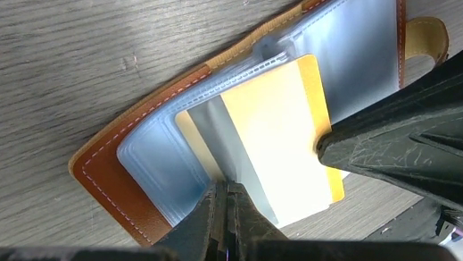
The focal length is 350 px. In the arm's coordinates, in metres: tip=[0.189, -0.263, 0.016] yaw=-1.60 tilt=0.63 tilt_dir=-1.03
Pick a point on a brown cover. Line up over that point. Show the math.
Brown cover: at (94, 165)
Spot straight below the gripper: (215, 177)
Offset right in the picture: about -0.048 m
Offset up in the picture: about 0.027 m
Picture right, in the arm's axes = (cos(yaw), sin(yaw)) = (cos(-1.60), sin(-1.60)) = (-0.029, -1.000)
Picture up, in the arm's axes = (-sin(yaw), cos(yaw)) = (1.000, -0.029)
Move = offset right * picture right + offset up * picture up = -0.048 * (-0.029, -1.000) + 0.027 * (1.000, -0.029) = (0.028, 0.047) m
Target = tip + move = (0.189, -0.263) + (0.028, 0.047) = (0.217, -0.216) m
Length of the move = sqrt(0.028^2 + 0.047^2) = 0.055 m
Already lined up (within 0.02 m)? 0.055 >= 0.02, so no
